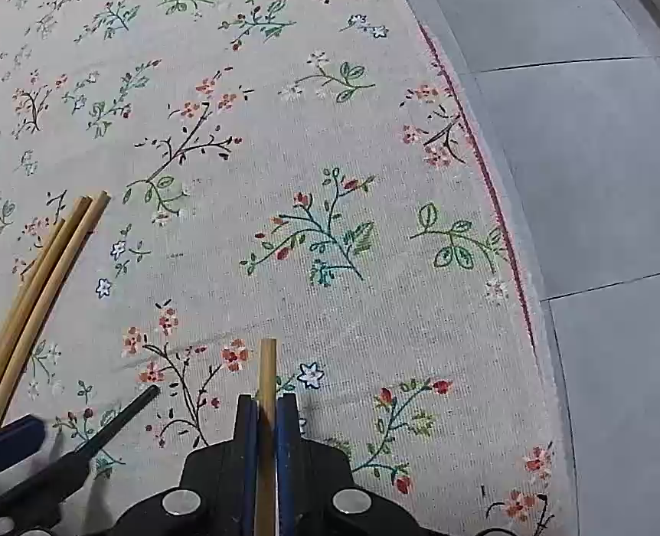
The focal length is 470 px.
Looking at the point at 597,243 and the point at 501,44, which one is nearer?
the point at 597,243

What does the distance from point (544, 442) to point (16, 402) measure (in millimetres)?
224

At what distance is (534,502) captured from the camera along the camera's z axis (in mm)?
128

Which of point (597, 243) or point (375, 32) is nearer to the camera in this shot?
point (375, 32)

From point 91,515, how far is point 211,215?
0.137 metres

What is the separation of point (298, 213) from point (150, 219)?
2.65 inches

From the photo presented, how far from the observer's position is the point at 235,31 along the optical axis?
0.221 meters

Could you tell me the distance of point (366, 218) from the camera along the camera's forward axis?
0.564 feet

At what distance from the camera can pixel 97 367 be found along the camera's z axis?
0.583ft

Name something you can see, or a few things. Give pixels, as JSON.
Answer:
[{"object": "single wooden chopstick", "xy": [266, 484]}]

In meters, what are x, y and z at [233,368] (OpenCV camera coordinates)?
(-0.034, 0.036, 0.166)

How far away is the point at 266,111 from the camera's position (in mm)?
198

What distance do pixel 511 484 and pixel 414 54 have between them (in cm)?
17.3

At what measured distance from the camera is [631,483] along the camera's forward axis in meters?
0.384

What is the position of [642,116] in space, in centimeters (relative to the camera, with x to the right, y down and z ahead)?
(41.0, -19.8, 49.1)

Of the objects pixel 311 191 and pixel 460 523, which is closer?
pixel 460 523

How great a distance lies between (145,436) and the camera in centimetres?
16.4

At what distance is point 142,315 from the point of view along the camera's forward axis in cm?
18.1
